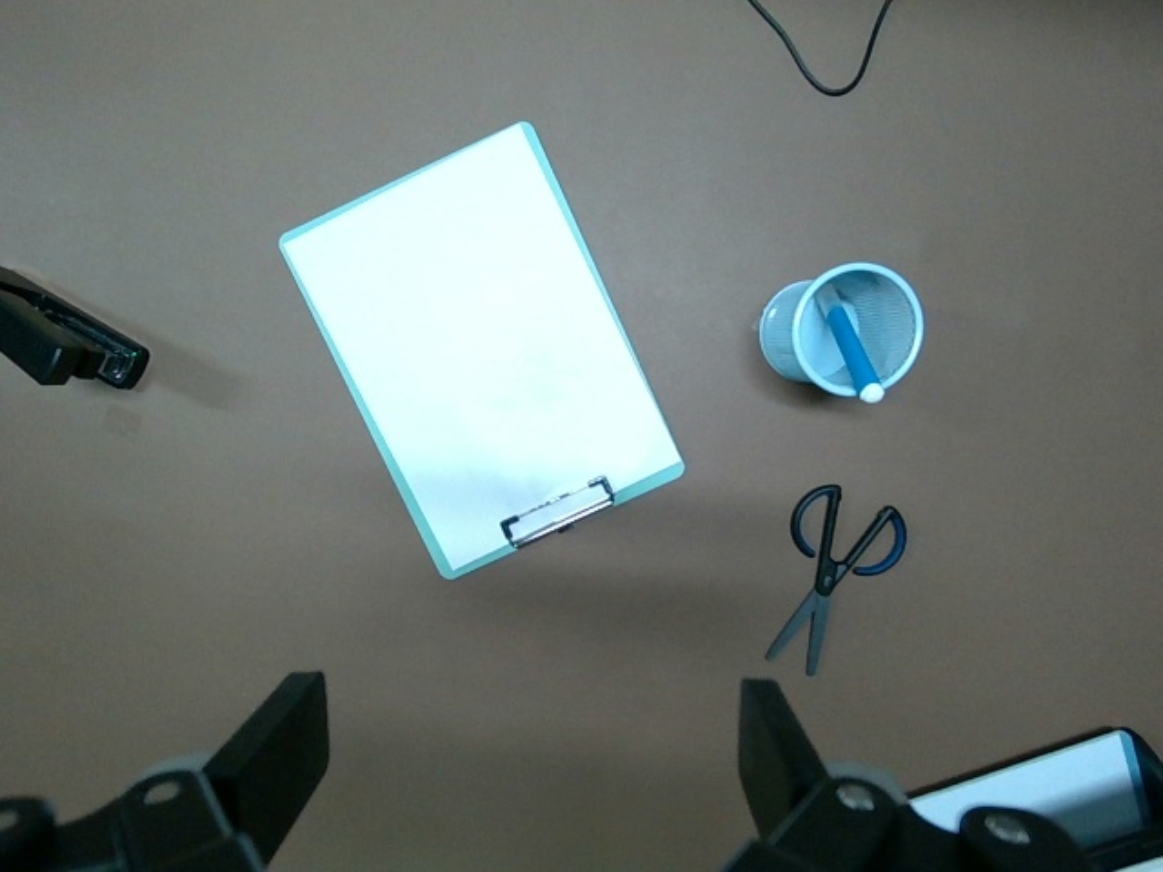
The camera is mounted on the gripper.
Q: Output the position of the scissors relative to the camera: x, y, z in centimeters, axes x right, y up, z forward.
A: (20.2, -11.0, 58.2)
